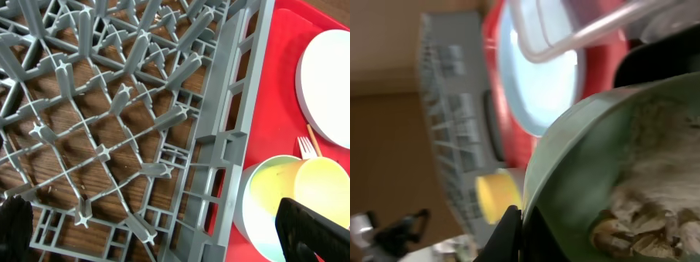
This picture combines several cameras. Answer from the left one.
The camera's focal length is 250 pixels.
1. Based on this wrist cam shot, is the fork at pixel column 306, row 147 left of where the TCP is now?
no
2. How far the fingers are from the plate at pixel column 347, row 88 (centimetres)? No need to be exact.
43 cm
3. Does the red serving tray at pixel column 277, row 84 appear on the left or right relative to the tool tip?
right
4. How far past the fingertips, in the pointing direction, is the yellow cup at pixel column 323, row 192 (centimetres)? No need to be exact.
12 cm
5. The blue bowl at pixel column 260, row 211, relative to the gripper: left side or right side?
right
